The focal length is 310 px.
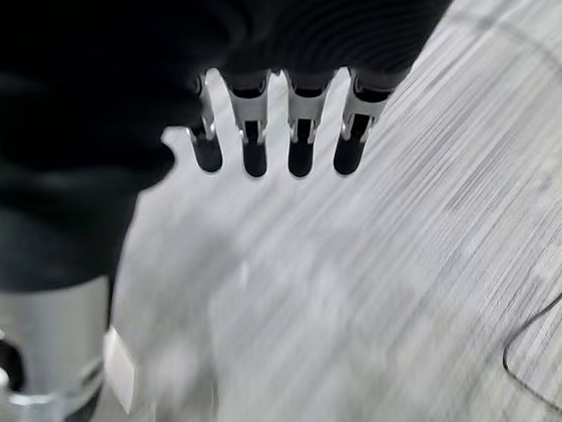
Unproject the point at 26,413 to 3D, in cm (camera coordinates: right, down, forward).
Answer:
(-10.0, 8.0, 11.9)

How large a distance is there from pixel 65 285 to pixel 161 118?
5.7 centimetres

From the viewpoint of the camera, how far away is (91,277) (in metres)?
0.086

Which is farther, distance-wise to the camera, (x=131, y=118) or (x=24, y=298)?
(x=24, y=298)

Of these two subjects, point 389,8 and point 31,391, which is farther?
point 31,391

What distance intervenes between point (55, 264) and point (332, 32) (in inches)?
3.23

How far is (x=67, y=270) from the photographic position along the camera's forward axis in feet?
0.257

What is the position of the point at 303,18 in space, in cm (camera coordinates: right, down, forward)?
(0.4, -3.8, 6.5)

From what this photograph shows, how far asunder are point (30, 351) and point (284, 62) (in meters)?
0.116

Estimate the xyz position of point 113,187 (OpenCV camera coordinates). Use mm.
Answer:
(-34, -5, 64)

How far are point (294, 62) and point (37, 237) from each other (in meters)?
0.068

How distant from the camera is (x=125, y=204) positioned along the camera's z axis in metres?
0.071

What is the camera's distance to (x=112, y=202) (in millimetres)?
68

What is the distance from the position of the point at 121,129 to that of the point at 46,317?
70 mm

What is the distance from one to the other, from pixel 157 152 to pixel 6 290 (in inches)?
2.45

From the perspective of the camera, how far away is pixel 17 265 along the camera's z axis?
0.241ft

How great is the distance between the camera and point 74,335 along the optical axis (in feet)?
0.336

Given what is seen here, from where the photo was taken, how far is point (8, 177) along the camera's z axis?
0.057 metres

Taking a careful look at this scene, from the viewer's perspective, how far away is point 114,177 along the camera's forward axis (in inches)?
2.47

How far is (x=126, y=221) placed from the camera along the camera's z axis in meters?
0.076
